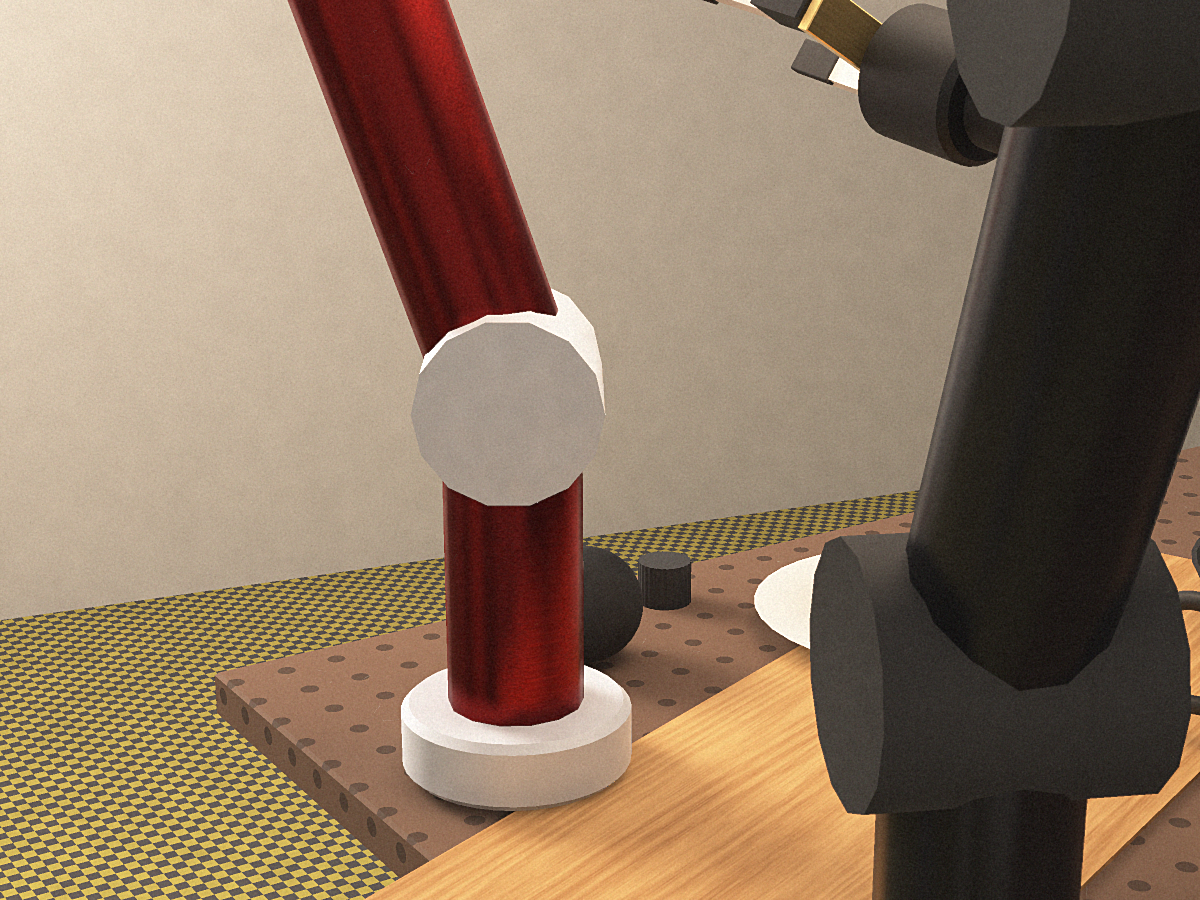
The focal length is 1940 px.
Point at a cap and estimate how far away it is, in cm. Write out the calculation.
Position in the image: (665, 580)
Endpoints: (664, 551), (664, 609)
Span in the image = 609 - 551 = 58 px
Physical span ≈ 3.7 cm
Distance = focal length × physical span / span in the image = 1940 × 3.7 / 58 = 123.8 cm
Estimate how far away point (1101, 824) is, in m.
0.92
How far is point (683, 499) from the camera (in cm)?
398.8
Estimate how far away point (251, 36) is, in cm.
339.6
